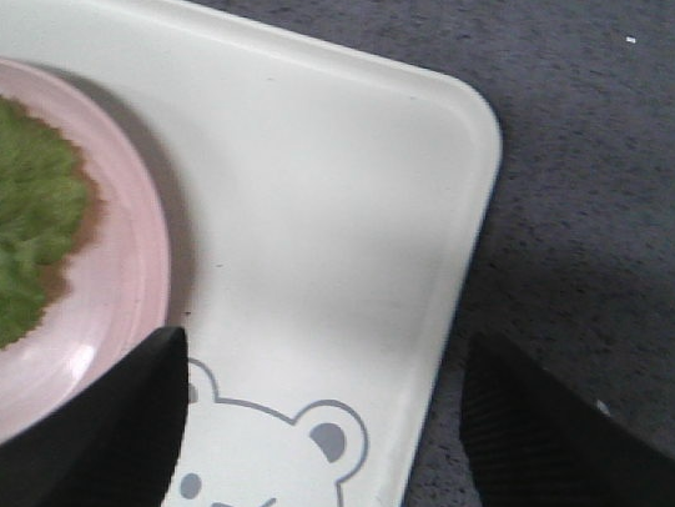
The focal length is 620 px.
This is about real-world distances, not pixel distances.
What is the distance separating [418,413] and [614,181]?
139 millimetres

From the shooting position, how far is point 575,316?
27.9 centimetres

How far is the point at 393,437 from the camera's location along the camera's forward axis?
0.273 meters

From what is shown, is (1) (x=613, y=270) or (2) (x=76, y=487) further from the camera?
(1) (x=613, y=270)

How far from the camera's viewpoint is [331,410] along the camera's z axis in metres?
0.277

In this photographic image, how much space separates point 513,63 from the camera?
0.295 meters

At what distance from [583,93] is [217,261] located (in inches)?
7.47

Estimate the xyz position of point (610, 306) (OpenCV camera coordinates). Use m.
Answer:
(0.121, 0.023, 0.279)

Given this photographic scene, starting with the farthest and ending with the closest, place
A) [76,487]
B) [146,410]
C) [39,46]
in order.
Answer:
[39,46], [146,410], [76,487]

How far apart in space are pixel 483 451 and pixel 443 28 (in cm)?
23.6

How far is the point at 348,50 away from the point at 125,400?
0.230 m

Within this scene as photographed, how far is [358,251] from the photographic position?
282mm

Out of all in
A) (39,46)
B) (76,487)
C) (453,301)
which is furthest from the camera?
(39,46)

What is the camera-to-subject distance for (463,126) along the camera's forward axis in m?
0.282

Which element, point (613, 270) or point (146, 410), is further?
point (613, 270)

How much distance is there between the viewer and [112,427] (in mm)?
82

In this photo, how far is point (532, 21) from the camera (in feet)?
0.976

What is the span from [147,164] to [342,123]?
0.306ft

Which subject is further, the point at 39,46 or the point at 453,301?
the point at 39,46

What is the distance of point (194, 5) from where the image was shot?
28.7 centimetres

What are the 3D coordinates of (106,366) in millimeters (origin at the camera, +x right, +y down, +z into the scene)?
(-104, 51, 281)

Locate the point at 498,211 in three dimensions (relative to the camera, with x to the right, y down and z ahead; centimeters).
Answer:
(7.4, -1.9, 28.7)

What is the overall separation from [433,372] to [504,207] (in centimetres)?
8.3
